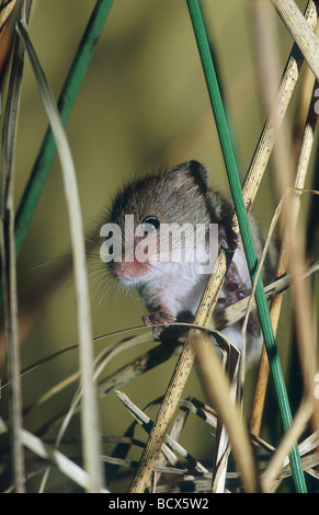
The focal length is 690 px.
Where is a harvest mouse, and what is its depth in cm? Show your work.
Pixel: (178, 247)
Endpoints: (138, 179), (248, 361)
Apparent size = √((248 − 138)² + (361 − 179)²) = 213 px
Physical size ≈ 4.0 cm
Depth = focal length × physical size ÷ apparent size = 690 × 4.0 ÷ 213 = 13.0 cm
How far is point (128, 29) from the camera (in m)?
0.137
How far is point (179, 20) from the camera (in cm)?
13.6
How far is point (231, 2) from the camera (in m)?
0.133
